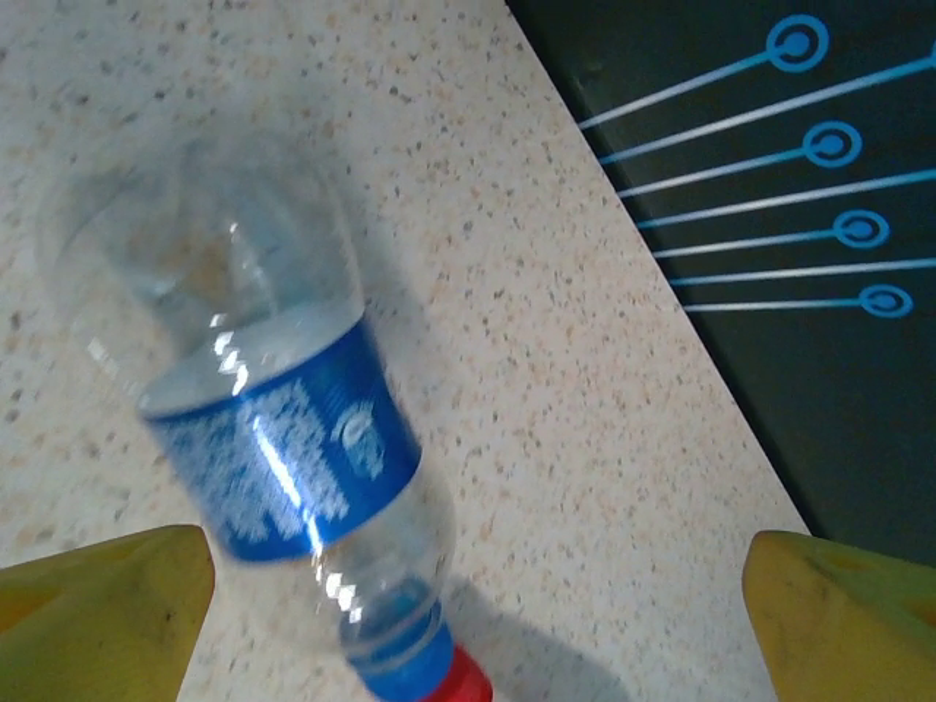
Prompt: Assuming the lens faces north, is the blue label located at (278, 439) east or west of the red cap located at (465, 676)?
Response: west

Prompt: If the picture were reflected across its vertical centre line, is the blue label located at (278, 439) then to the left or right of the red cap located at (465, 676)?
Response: right

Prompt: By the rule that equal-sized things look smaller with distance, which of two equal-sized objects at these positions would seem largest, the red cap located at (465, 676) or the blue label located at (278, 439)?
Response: the blue label

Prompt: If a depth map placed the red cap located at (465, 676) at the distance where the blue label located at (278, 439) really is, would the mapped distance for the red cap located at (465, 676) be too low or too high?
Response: too low

